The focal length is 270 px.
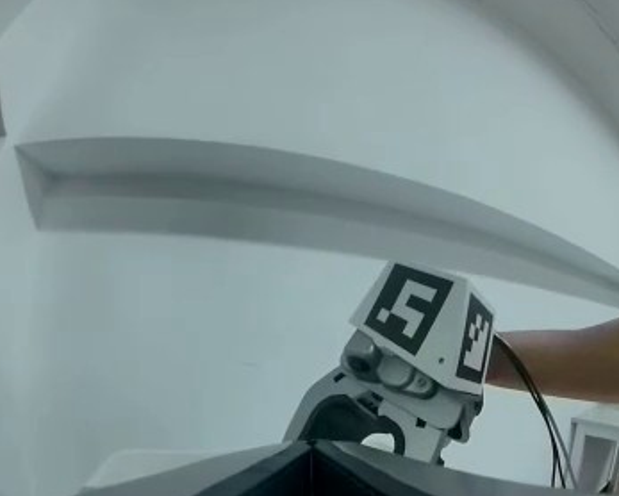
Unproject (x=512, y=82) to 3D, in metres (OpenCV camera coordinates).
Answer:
(0.878, -0.774, 0.978)

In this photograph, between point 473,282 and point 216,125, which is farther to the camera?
point 473,282

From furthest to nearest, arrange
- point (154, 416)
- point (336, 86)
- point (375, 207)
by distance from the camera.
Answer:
point (375, 207) → point (336, 86) → point (154, 416)

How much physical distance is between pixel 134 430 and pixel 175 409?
0.407ft

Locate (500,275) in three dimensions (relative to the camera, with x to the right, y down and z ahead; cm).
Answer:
(66.4, 7.3, 82.3)

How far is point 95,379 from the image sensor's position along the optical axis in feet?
1.619

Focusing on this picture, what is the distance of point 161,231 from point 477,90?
3.664 feet

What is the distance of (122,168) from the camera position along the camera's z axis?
60.2 cm

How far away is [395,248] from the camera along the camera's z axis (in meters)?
0.742

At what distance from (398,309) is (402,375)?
46 mm

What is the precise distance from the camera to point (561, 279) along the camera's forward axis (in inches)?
36.53

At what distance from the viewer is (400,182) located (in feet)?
2.121

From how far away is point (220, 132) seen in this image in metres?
0.543

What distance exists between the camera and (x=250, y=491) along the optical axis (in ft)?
0.203

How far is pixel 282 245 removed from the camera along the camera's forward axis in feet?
2.213

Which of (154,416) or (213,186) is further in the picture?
(213,186)

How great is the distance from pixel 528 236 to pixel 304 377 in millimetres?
917

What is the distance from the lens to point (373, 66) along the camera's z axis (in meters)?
0.719

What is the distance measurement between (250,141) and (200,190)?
0.203 m

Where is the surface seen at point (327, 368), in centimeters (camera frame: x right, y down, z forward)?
(4.5, 29.7, 62.0)

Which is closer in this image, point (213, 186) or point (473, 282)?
point (213, 186)

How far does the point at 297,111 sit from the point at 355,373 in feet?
1.911

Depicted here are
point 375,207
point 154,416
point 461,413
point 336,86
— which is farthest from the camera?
point 375,207
